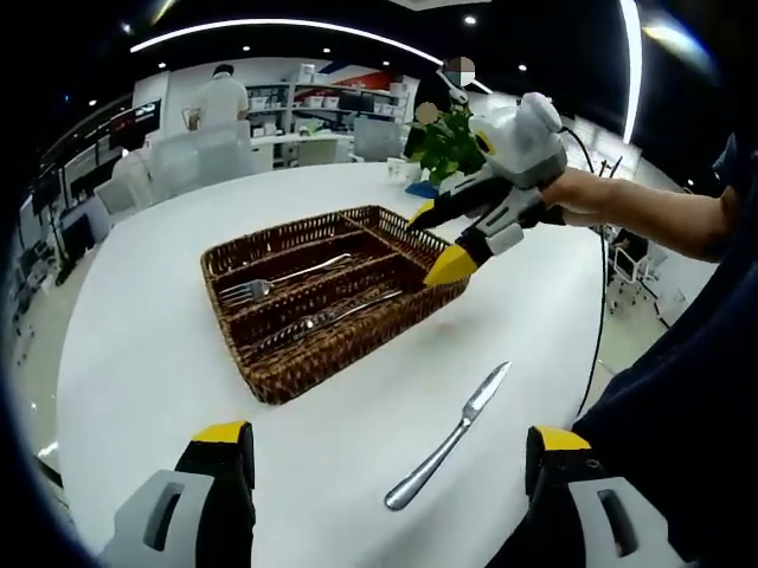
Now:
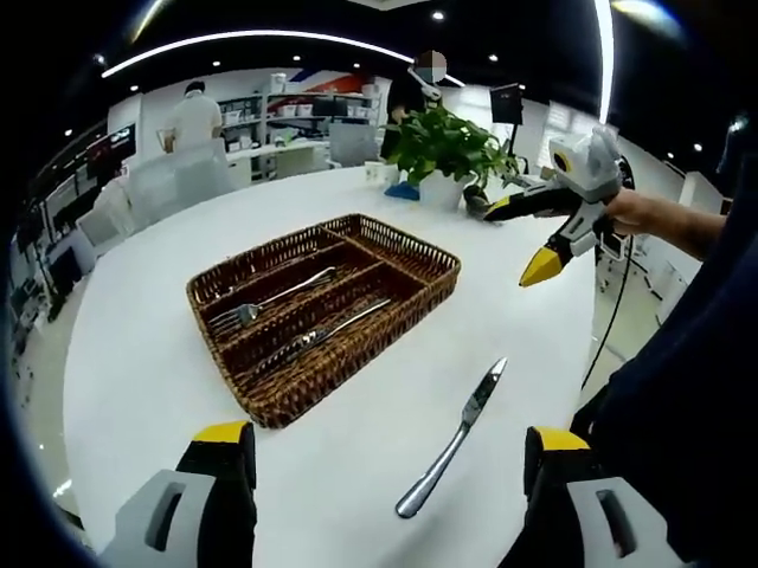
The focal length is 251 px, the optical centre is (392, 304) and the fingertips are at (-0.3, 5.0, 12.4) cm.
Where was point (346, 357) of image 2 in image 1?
[353, 341]
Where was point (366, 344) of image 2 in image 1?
[374, 331]
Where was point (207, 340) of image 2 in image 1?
[216, 309]
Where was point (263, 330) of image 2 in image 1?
[273, 306]
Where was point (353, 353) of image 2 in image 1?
[361, 337]
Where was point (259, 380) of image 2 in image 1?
[264, 355]
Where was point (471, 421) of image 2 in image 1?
[471, 419]
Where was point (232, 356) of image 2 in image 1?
[239, 328]
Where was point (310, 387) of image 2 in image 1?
[314, 366]
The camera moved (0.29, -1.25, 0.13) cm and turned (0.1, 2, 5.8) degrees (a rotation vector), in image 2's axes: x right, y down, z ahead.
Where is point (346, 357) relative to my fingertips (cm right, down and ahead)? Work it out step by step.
Match in image 1: (353, 341)
Lens distortion: too large to triangulate
Depth by eye ≈ 23.6 cm
Right of the camera ≈ -4.5 cm
Down from the camera ≈ 5.2 cm
From the fingertips = (right, down, depth) − fingertips = (-4.5, 5.2, 23.6) − (-0.3, 5.0, 12.4) = (-4.2, 0.2, 11.2) cm
If I closed now, would that point be between the fingertips? no
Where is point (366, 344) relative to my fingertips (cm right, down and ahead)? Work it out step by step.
Match in image 1: (374, 331)
Lens distortion: too large to triangulate
Depth by eye ≈ 25.5 cm
Right of the camera = (x − centre x) × depth ÷ focal length = (366 − 392) × 25.5 ÷ 251 = -2.6 cm
Down from the camera = (y − centre y) × depth ÷ focal length = (344 − 304) × 25.5 ÷ 251 = 4.1 cm
From the fingertips = (right, down, depth) − fingertips = (-2.6, 4.1, 25.5) − (-0.3, 5.0, 12.4) = (-2.3, -0.9, 13.1) cm
If I closed now, would that point be between the fingertips? no
